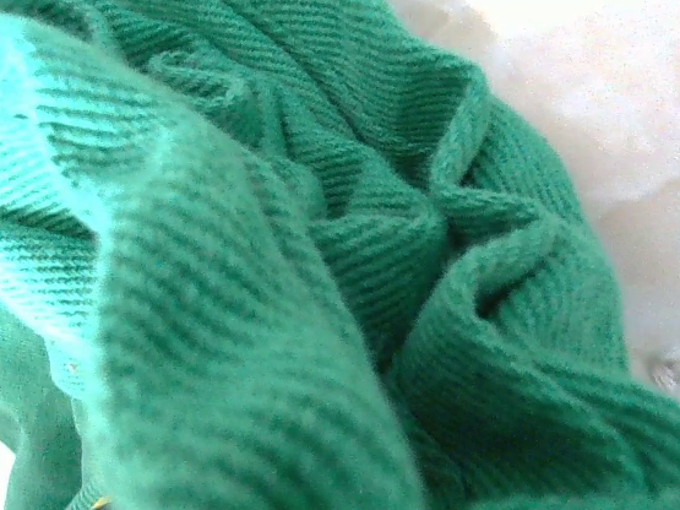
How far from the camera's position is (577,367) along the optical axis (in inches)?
2.37

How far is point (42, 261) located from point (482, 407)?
0.069m

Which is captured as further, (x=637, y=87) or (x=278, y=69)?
(x=278, y=69)

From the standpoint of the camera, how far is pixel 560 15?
0.070 meters

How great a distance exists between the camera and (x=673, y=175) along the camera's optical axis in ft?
0.219

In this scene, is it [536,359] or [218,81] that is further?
[218,81]

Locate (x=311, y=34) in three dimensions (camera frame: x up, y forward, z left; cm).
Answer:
(3.9, 8.6, 0.5)

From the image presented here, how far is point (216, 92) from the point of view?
0.267ft

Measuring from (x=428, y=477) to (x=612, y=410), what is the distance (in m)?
0.028

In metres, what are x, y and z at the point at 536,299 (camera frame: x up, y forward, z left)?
(-0.006, 0.065, -0.027)

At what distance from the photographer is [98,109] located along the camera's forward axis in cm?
6.5

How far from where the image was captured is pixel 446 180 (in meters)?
0.073

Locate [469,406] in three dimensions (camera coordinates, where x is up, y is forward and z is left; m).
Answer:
(-0.021, 0.066, -0.018)

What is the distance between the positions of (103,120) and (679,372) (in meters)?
0.091

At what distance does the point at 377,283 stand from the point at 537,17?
47 mm

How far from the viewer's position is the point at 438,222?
73 mm

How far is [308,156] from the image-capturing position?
84 millimetres

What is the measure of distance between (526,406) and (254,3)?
0.264ft

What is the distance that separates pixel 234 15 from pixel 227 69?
0.011 metres

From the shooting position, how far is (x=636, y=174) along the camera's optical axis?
69 mm

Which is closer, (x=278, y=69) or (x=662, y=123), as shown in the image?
(x=662, y=123)
